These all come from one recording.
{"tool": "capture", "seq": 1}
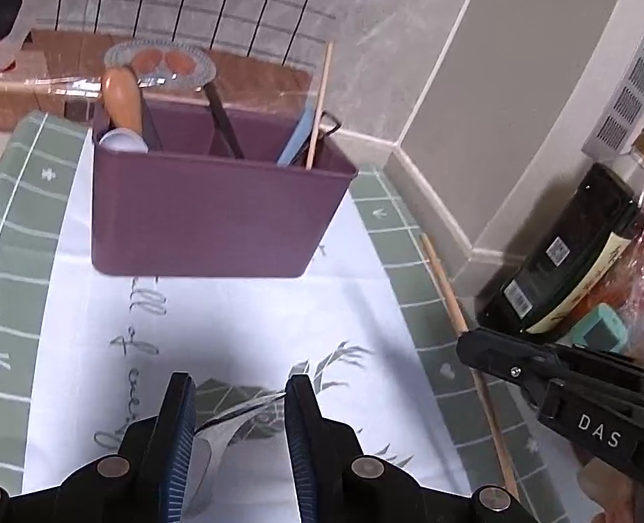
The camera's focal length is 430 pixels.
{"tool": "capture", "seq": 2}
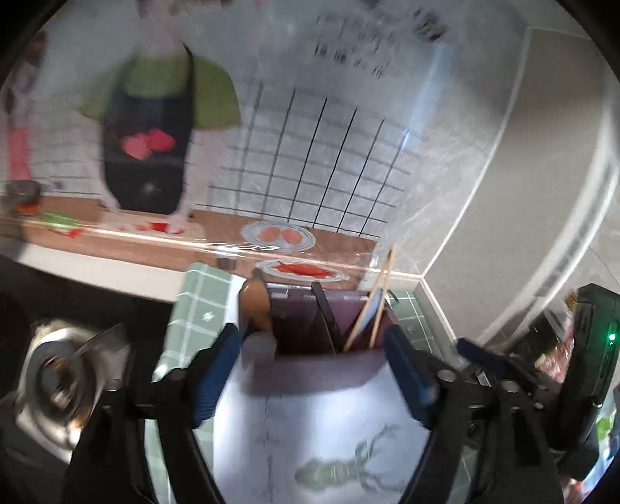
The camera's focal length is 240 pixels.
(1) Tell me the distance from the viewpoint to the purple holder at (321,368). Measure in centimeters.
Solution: 23.2 cm.
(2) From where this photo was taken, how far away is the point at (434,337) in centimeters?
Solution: 38.7 cm.
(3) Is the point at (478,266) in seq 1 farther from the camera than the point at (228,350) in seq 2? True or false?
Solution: True.
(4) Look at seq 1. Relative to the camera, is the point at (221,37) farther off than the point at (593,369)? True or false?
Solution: True.
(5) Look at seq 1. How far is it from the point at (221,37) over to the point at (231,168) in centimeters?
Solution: 21.6 cm.
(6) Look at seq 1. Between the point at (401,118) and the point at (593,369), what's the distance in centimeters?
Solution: 41.3 cm.
